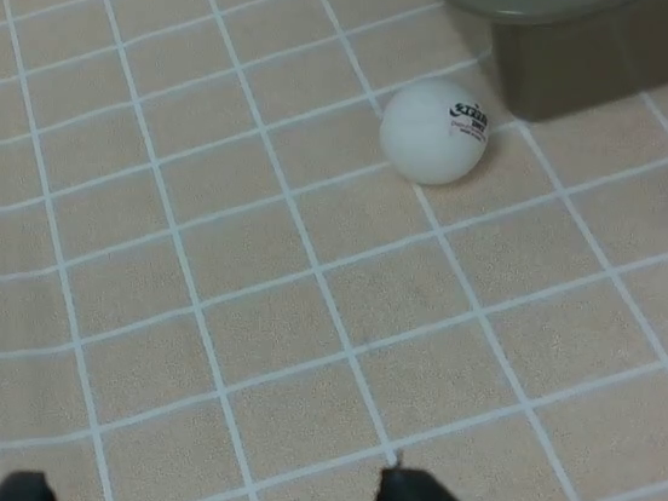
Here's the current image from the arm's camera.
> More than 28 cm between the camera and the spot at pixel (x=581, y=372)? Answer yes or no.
yes
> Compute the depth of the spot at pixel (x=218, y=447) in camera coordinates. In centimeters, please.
37.1 cm
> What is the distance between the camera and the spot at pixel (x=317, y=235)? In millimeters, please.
421 mm
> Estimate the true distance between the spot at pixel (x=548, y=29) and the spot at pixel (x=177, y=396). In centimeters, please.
17.8 cm
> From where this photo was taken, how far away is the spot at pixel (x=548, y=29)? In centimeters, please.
38.1 cm
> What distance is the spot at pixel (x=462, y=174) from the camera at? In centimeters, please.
42.1 cm
